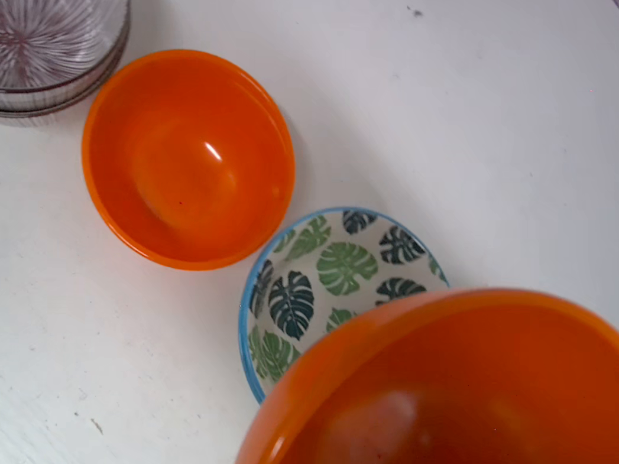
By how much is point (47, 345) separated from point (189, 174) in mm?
126

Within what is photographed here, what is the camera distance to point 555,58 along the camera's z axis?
43.2 centimetres

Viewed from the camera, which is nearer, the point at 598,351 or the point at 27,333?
the point at 598,351

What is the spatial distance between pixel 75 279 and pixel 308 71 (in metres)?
0.216

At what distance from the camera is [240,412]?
24.0 centimetres

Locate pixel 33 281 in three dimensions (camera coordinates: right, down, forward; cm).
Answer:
(-15.9, 2.6, 20.2)

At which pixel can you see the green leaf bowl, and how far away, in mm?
(318,279), 257 mm

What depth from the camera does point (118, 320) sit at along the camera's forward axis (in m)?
0.219

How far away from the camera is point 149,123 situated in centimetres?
21.9

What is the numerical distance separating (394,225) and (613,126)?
1.058 ft

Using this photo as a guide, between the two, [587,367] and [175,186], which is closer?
[587,367]

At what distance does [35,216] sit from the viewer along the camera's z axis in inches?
8.23

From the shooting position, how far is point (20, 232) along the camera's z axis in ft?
0.668

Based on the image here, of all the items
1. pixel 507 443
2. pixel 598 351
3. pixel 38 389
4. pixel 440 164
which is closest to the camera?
pixel 598 351

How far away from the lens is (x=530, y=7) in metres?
0.432

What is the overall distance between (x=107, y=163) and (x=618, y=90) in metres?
0.479

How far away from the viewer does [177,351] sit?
0.756ft

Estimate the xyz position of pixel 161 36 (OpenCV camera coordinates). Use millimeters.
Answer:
(-101, -124, 268)
